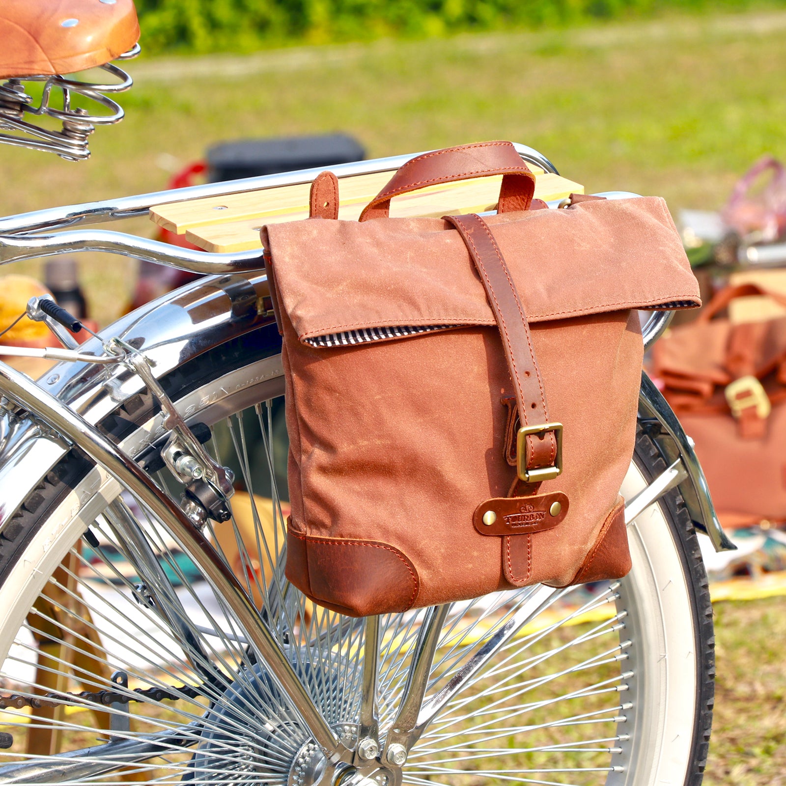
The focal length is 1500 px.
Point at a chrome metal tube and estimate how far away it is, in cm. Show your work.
Location: (416, 681)
Opposite edges: (388, 750), (443, 603)
Size in pixels = sqrt((443 - 388)^2 + (750 - 603)^2) = 157 px
Physical size ≈ 13.1 cm
Depth = focal length * physical size / size in pixels = 1500 * 13.1 / 157 = 125.2 cm
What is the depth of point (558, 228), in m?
1.129
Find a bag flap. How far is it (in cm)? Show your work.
Location: (451, 281)
Opposite edges: (275, 278), (684, 256)
Size in pixels = sqrt((684 - 275)^2 + (278 - 256)^2) = 410 px
Physical size ≈ 29.9 cm
Depth = focal length * physical size / size in pixels = 1500 * 29.9 / 410 = 109.4 cm
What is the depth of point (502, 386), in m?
1.092
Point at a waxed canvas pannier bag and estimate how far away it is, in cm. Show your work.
Location: (463, 386)
Opposite edges: (365, 614), (530, 174)
Size in pixels = sqrt((530 - 365)^2 + (614 - 174)^2) = 470 px
Physical size ≈ 34.2 cm
Depth = focal length * physical size / size in pixels = 1500 * 34.2 / 470 = 109.1 cm
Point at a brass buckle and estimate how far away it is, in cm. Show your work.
Location: (526, 454)
Opposite edges: (532, 483), (543, 423)
Size in pixels = sqrt((543 - 532)^2 + (483 - 423)^2) = 61 px
Physical size ≈ 4.4 cm
Depth = focal length * physical size / size in pixels = 1500 * 4.4 / 61 = 108.2 cm
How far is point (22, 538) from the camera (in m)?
1.123
